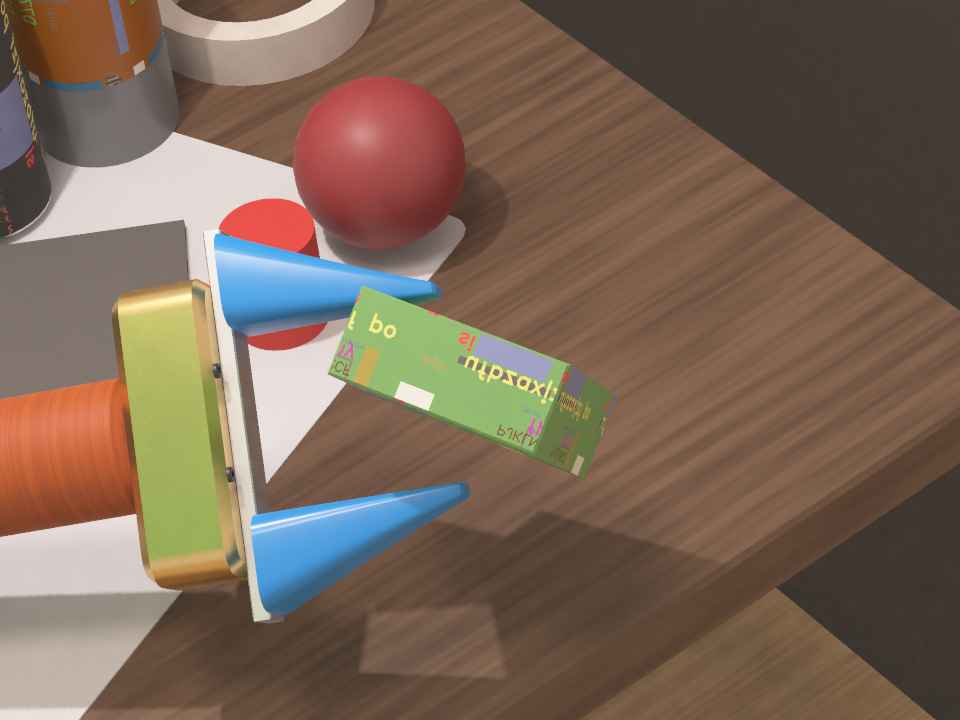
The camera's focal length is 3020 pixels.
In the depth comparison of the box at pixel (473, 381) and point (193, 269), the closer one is the box at pixel (473, 381).
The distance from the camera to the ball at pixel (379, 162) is 113 cm.
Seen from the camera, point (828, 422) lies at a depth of 109 cm.
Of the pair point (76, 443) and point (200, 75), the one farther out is point (200, 75).
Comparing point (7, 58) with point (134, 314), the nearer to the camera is point (134, 314).
